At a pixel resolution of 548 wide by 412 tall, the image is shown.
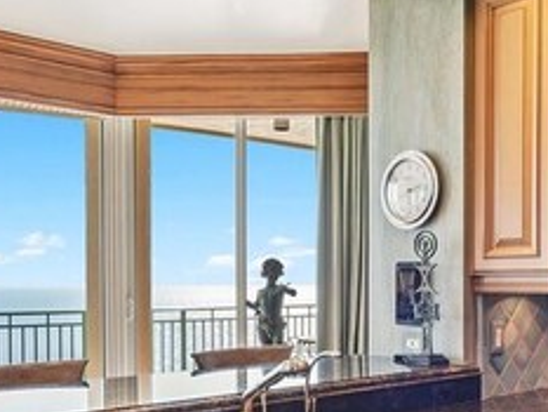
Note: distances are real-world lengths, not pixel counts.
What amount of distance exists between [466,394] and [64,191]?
359 centimetres

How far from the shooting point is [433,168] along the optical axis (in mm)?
2805

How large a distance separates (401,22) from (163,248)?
2.90m

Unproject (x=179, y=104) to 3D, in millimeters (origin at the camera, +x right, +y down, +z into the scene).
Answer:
(-598, -645, 5162)

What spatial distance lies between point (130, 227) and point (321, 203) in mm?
1711

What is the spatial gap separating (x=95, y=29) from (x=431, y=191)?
266 centimetres

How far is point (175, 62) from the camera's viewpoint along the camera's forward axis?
203 inches

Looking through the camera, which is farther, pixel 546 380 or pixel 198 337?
pixel 198 337

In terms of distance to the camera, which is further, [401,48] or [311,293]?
[311,293]

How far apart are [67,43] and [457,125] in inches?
119

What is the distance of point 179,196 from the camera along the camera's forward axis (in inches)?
216

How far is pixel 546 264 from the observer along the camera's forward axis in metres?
2.48

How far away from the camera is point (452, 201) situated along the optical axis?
2.75 meters

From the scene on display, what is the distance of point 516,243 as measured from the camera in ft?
8.48

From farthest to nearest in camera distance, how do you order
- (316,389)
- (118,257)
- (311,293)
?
1. (311,293)
2. (118,257)
3. (316,389)

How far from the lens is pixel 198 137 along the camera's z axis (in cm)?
572

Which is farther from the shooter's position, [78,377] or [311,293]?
[311,293]

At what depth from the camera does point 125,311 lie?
5222 mm

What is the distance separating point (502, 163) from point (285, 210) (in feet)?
10.9

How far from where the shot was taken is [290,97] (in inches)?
198

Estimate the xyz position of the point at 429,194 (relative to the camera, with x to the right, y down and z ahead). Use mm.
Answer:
(585, -40, 2799)

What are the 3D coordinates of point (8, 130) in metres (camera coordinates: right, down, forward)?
(-1.84, -0.50, 5.60)

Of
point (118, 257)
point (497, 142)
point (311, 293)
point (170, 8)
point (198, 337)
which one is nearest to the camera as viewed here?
point (497, 142)
